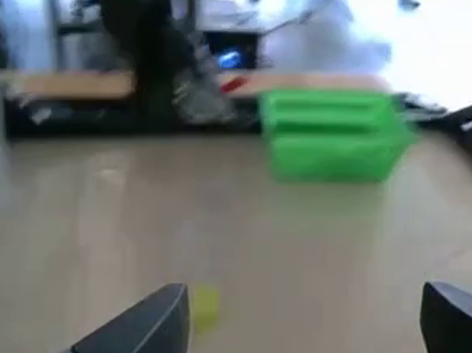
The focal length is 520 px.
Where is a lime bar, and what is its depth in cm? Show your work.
Position in the image: (352, 148)
Endpoints: (265, 136), (414, 136)
Size in the image = 414 - 265 = 149 px
True size: about 15.0 cm
Distance = focal length * true size / size in the image = 520 * 15.0 / 149 = 52.3 cm
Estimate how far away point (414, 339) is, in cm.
38.8
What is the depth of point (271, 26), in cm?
338.0
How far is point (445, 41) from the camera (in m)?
3.458
